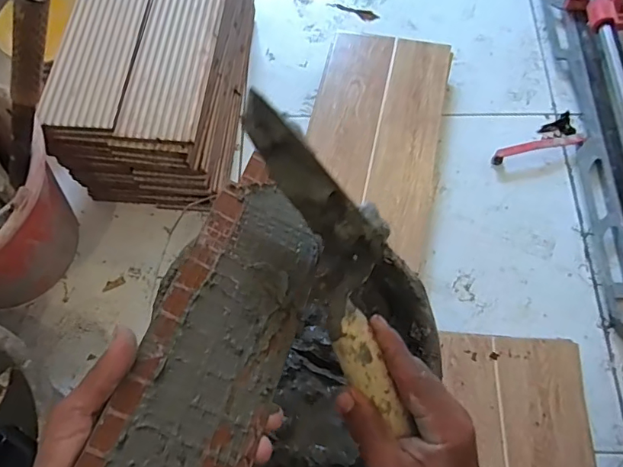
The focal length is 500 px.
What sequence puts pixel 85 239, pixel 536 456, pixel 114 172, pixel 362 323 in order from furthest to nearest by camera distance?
1. pixel 85 239
2. pixel 114 172
3. pixel 536 456
4. pixel 362 323

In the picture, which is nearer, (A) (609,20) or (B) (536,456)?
(B) (536,456)

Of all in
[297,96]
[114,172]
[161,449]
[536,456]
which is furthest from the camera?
[297,96]

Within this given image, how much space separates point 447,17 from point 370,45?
7.41 inches

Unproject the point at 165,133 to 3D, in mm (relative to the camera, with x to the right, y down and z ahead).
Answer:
(-176, -120, 599)

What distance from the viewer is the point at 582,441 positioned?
57.6cm

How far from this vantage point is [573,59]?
32.84 inches

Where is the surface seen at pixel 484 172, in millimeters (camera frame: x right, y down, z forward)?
(260, -92, 758)

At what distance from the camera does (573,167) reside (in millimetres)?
756

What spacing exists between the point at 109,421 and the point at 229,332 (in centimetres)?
9.7

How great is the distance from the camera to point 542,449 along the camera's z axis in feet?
1.896

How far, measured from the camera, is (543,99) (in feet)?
2.700

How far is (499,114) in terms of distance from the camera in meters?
0.807

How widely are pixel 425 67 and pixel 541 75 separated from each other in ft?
0.682

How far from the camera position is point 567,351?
627 mm

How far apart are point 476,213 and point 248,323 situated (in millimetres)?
473

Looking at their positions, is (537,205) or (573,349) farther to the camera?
(537,205)

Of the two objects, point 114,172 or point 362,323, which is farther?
point 114,172

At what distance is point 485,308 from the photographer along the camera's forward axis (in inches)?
26.52

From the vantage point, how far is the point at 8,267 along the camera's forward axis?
57.3cm

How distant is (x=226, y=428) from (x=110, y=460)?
0.072 m

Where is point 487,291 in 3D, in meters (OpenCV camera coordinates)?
(0.241, 0.080, 0.685)

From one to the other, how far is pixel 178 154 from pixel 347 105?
0.290m
